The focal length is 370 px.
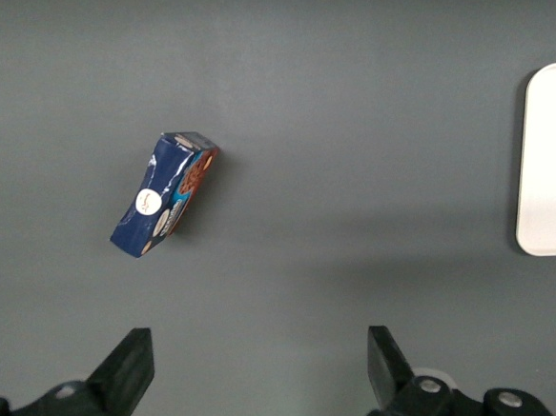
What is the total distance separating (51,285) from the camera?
0.493 metres

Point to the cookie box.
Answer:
(164,193)

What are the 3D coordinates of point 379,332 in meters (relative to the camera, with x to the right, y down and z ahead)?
(0.038, 0.047, 0.137)

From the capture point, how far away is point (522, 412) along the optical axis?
0.088m

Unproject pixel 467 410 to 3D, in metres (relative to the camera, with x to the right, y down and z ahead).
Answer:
(0.051, 0.055, 0.098)

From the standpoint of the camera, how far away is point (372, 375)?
0.140 metres

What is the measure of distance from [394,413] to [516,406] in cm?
3.2

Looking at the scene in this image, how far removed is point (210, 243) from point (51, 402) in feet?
1.232

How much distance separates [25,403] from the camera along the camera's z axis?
53.3cm

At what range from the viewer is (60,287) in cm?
49.3

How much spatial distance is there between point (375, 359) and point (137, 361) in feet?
0.286

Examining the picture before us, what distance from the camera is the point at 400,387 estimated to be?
10.8 centimetres

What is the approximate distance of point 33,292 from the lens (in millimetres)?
496

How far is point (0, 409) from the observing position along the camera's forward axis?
0.100 metres
